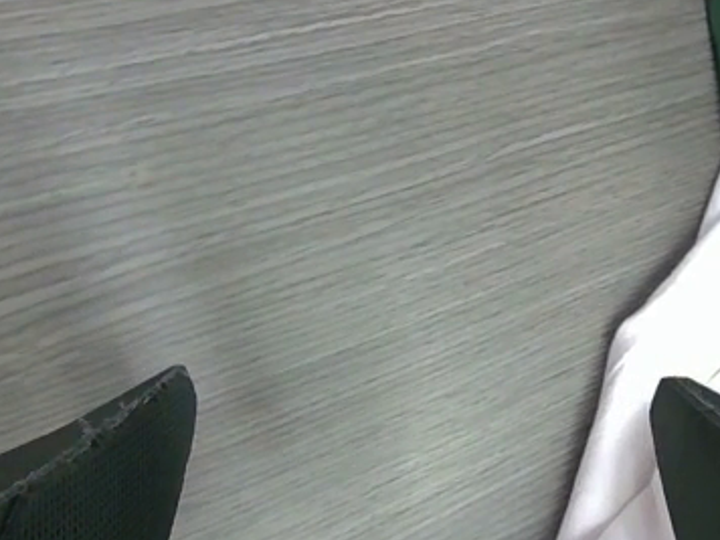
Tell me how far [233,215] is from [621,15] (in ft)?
0.54

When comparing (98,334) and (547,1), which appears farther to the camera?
(547,1)

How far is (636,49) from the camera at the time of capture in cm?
28.8

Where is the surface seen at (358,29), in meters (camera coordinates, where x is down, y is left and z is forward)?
(-0.074, 0.000, 0.248)

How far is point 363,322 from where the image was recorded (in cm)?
24.0

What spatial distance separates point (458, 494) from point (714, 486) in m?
0.14

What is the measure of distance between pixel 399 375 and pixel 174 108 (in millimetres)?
100

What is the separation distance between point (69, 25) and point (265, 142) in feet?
0.19

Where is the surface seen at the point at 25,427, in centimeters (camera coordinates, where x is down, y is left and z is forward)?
(3.9, 8.3, 20.5)

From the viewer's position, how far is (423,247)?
249mm

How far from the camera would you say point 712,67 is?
0.30 metres

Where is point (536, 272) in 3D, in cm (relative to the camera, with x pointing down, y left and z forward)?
(0.1, -6.0, 26.4)

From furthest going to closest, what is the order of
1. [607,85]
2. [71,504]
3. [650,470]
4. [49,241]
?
[607,85], [650,470], [49,241], [71,504]

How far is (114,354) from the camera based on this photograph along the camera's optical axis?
0.703 ft

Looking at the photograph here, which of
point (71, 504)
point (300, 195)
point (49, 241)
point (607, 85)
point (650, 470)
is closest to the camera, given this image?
point (71, 504)

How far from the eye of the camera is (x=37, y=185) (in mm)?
212

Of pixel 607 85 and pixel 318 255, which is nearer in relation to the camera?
pixel 318 255

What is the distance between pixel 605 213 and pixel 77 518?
219mm

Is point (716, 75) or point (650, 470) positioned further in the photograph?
point (716, 75)

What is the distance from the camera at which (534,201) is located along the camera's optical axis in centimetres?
26.6

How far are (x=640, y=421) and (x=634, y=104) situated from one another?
0.12 metres

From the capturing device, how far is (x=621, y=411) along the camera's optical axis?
262 mm

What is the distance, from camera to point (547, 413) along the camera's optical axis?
260 mm
